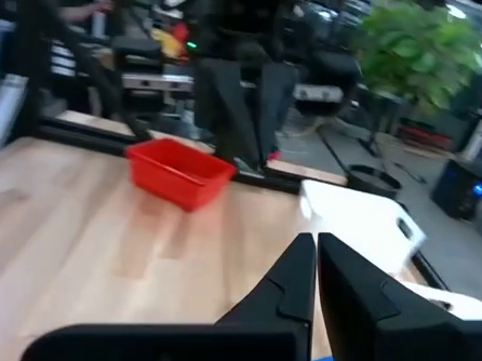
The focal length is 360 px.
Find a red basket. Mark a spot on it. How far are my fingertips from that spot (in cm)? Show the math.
Where the fingertips would meet: at (323, 255), depth ~ 10.9 cm
Red basket: at (191, 179), depth ~ 55.7 cm
Forward = object depth - fingertip depth = 55.7 - 10.9 = 44.8 cm
Right of the fingertips ~ -16.3 cm
Down from the fingertips ~ -4.2 cm
Distance = sqrt(forward**2 + right**2 + down**2) = sqrt(44.8**2 + (-16.3)**2 + (-4.2)**2) = 47.9 cm
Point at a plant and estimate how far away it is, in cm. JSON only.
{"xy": [417, 43], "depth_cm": 53.8}
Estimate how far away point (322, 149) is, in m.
4.068
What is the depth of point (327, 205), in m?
0.659
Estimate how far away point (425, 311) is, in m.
0.063
